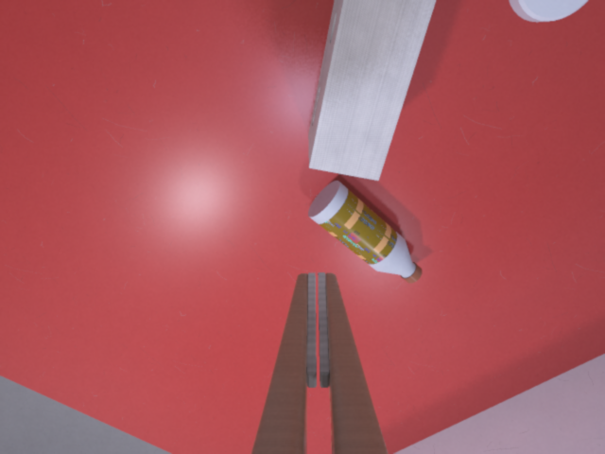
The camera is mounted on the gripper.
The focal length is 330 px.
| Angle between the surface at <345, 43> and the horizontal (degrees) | 0 |
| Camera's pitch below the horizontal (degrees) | 61 |
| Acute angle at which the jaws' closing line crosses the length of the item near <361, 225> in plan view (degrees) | 44 |
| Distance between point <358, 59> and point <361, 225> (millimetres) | 210 |
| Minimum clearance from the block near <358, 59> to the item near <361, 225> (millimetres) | 46 |
